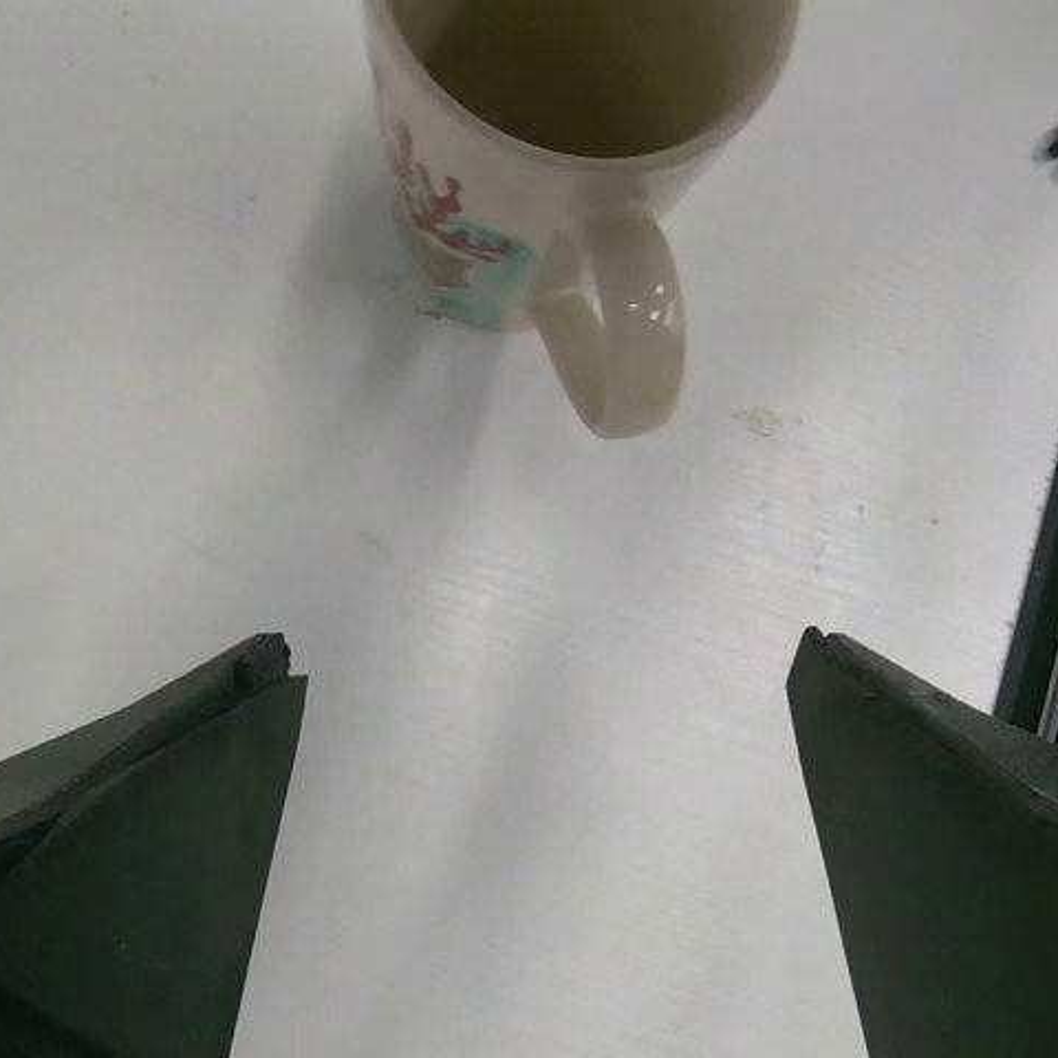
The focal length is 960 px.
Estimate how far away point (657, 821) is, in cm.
31.8
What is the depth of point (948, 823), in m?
0.092
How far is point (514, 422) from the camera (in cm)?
31.9
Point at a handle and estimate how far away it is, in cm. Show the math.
Position in the image: (613, 353)
Edge pixels: (572, 224), (667, 421)
Apparent span = √((667 - 572)² + (421 - 224)²) = 219 px
Actual span ≈ 4.8 cm
Distance = focal length · actual span / apparent span = 960 · 4.8 / 219 = 21.0 cm
